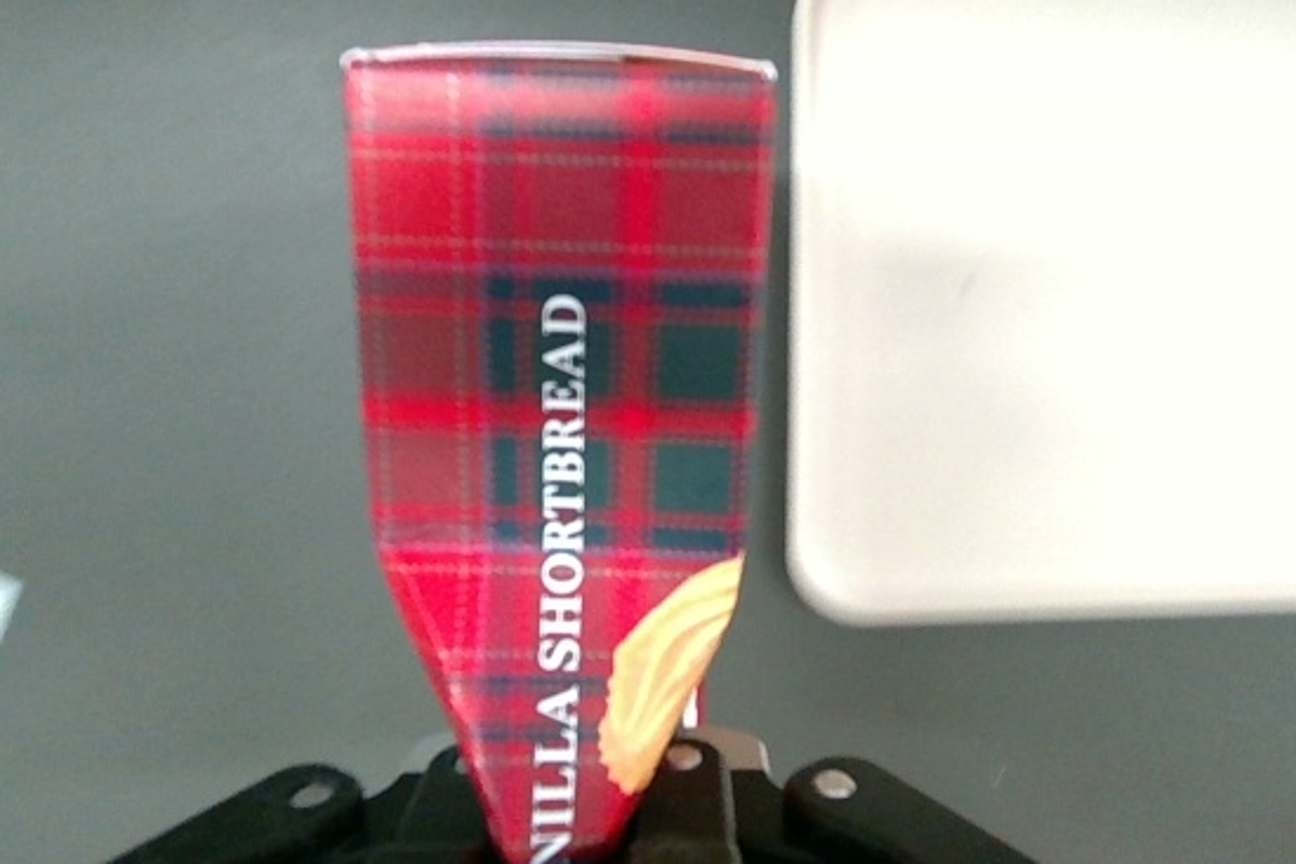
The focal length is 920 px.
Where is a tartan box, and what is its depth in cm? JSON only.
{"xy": [529, 175], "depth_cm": 8.2}
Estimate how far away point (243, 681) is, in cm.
39.3
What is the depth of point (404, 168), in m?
0.083
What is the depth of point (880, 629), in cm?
39.0
